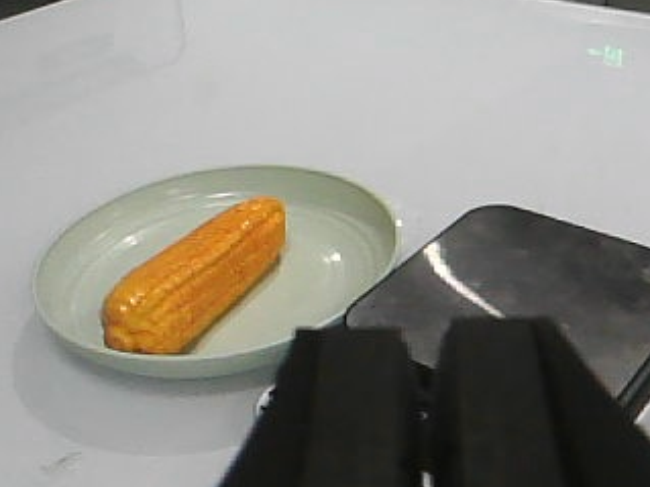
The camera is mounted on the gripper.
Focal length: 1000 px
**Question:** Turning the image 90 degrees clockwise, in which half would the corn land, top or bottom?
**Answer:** top

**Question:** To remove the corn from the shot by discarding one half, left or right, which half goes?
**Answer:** left

